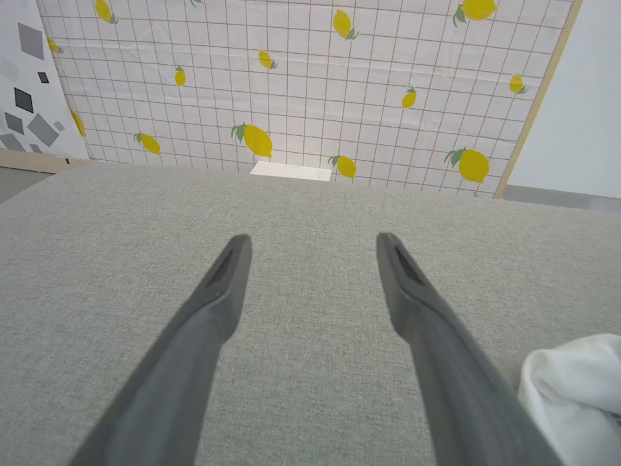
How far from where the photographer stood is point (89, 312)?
8.09 inches

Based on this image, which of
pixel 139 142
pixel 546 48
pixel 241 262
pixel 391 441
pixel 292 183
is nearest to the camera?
pixel 241 262

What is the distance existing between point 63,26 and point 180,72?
328mm

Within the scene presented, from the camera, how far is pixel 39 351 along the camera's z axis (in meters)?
0.181

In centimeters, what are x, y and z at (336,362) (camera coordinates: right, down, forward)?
(1.5, 7.6, 18.9)

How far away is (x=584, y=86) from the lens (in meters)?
0.826

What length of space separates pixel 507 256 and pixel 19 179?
1429mm

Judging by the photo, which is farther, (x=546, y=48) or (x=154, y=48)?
(x=154, y=48)

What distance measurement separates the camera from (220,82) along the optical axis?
798 mm

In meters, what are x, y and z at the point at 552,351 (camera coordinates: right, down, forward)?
(0.139, 0.069, 0.184)

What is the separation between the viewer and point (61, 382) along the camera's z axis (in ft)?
0.549

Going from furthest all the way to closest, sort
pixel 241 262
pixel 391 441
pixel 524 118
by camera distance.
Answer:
pixel 524 118
pixel 391 441
pixel 241 262

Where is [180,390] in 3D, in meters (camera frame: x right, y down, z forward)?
(-0.026, 0.031, 0.063)

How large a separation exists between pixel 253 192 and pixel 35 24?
0.923 m

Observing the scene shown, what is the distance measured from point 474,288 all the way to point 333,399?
0.141 m

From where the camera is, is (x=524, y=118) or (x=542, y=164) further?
(x=542, y=164)

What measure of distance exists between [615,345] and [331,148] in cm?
76.7

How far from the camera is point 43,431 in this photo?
5.85 inches

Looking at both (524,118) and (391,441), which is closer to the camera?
(391,441)

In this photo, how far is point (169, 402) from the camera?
59 millimetres

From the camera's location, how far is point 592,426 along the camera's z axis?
16.8 centimetres

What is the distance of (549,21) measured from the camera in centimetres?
63.8

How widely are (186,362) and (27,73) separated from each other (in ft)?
4.005
